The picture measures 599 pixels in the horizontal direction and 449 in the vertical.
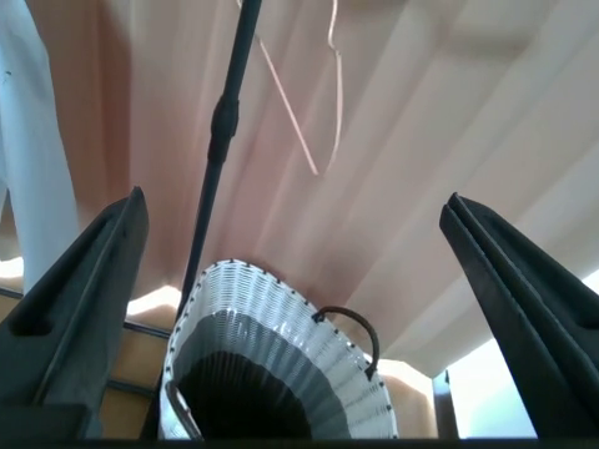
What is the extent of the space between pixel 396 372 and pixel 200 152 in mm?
959

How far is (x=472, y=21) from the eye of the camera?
2.046 ft

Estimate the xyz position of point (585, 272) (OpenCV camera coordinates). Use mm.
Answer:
(661, 112, 989)

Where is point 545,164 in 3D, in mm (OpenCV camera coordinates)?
(463, -114, 801)

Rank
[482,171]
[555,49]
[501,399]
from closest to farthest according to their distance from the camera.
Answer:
[555,49]
[482,171]
[501,399]

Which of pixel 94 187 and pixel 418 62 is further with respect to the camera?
pixel 94 187

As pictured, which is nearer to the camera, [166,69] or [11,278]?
[166,69]

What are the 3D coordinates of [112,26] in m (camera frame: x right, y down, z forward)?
(-0.296, -0.314, 0.626)

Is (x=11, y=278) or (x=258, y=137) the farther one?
(x=11, y=278)

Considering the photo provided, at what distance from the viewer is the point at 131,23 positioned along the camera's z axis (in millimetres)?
623

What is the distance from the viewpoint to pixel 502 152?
78.8 centimetres

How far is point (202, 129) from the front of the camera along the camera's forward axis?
2.523 feet

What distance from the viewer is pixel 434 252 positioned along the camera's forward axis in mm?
997

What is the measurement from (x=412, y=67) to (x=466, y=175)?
0.262m

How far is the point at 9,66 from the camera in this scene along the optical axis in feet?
1.124

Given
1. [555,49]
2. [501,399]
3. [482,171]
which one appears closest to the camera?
[555,49]

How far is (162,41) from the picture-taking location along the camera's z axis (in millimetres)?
647

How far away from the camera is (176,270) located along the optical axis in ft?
3.607

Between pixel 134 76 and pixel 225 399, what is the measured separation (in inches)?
28.92

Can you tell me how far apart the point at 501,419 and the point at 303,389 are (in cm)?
51.3

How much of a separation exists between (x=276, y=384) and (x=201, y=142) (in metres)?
0.578

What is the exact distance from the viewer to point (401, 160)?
0.809m

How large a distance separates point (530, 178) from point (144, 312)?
100.9cm
